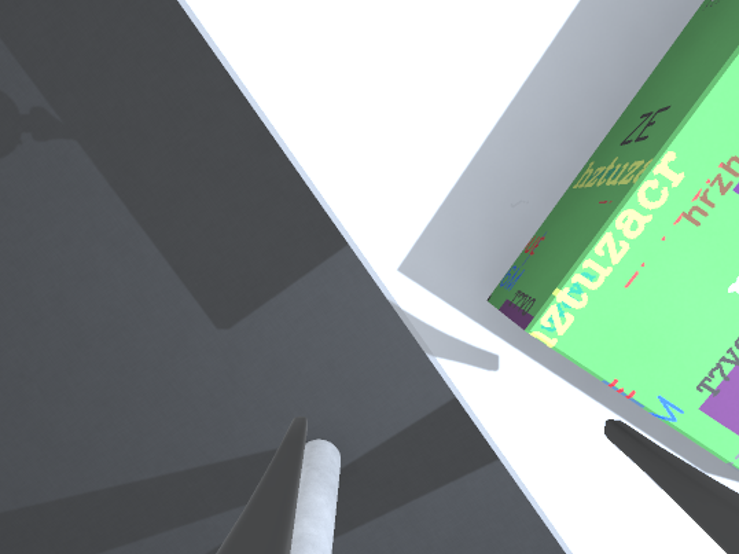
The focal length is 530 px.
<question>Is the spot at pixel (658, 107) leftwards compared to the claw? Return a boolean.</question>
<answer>false</answer>
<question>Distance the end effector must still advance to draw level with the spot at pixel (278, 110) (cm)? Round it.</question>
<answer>around 4 centimetres</answer>
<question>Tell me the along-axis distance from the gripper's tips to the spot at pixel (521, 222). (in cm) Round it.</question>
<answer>around 3 centimetres</answer>
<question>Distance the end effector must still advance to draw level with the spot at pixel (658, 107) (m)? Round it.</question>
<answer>around 0.01 metres</answer>
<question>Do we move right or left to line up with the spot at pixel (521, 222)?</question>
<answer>right</answer>
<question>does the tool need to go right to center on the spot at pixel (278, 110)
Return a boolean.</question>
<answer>false</answer>
